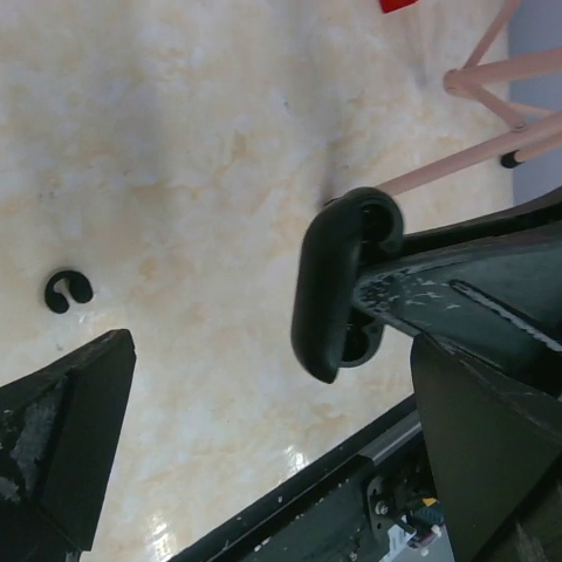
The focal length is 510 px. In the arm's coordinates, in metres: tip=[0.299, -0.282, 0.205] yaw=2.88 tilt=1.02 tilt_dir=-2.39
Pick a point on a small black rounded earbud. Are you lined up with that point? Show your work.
Small black rounded earbud: pixel (79, 286)
Spot straight below the gripper: (59, 299)
Offset right in the picture ≈ 0.011 m
Offset up in the picture ≈ 0.008 m
Picture right, in the arm's axes = (cos(yaw), sin(yaw)) = (cos(2.88), sin(2.88)) = (-0.966, 0.259)
Picture up, in the arm's axes = (-sin(yaw), cos(yaw)) = (-0.259, -0.966)
Move = offset right × picture right + offset up × picture up = 0.011 × (-0.966, 0.259) + 0.008 × (-0.259, -0.966) = (-0.013, -0.005) m
New position = tip + move = (0.299, -0.282) + (-0.013, -0.005) = (0.286, -0.287) m
Distance to move = √((-0.013)² + (-0.005)²) = 0.014 m
Lined up (within 0.02 m)? 0.014 < 0.02, so yes
